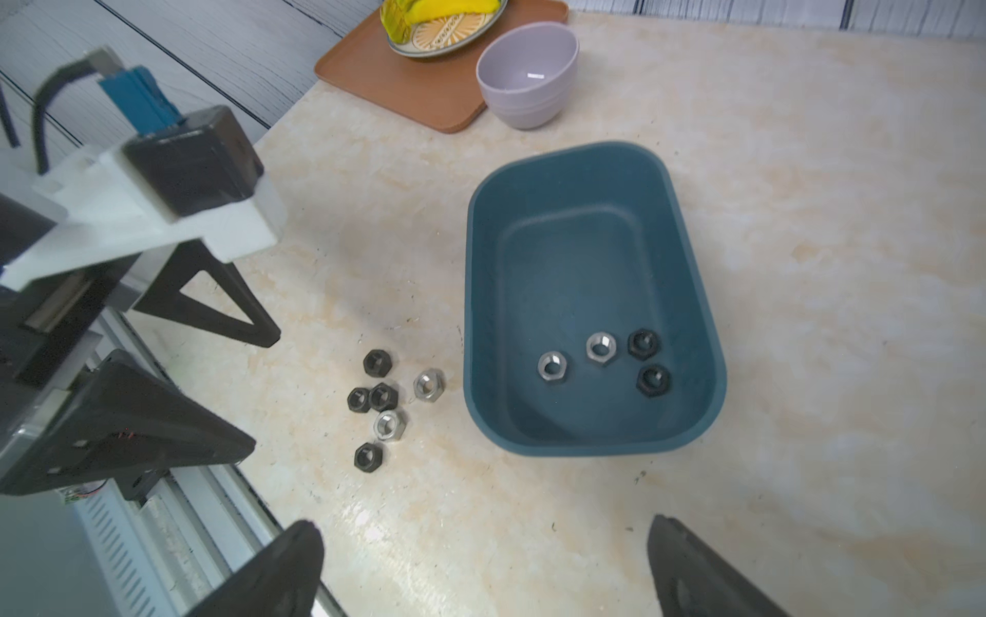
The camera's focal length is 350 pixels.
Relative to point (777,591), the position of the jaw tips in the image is higher.
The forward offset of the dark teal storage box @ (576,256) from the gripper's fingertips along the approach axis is 26 centimeters.
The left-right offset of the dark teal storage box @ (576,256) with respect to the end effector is 8 centimeters right.
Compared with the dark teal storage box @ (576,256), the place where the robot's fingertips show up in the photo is lower.
